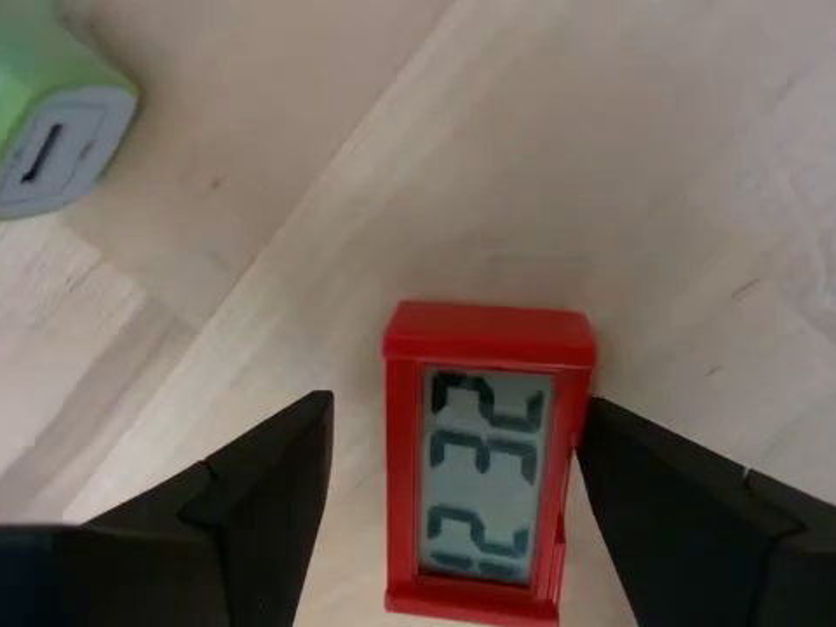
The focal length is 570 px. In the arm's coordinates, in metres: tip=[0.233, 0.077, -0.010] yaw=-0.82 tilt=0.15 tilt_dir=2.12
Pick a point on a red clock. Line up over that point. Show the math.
Red clock: at (488, 460)
Where the gripper would land: (454, 417)
Gap right in the picture ≈ 0.007 m
Gap up in the picture ≈ -0.005 m
Picture right, in the arm's axes = (cos(yaw), sin(yaw)) = (cos(-0.82), sin(-0.82)) = (0.682, -0.731)
Picture up, in the arm's axes = (-sin(yaw), cos(yaw)) = (0.731, 0.682)
Move = gap right * picture right + gap up * picture up = 0.007 * (0.682, -0.731) + (-0.005) * (0.731, 0.682) = (0.001, -0.009) m
New position = tip + move = (0.233, 0.077) + (0.001, -0.009) = (0.234, 0.068) m
Distance to move = sqrt(0.001^2 + (-0.009)^2) = 0.009 m
Lined up before the move (within 0.02 m)? 0.009 < 0.02, so yes
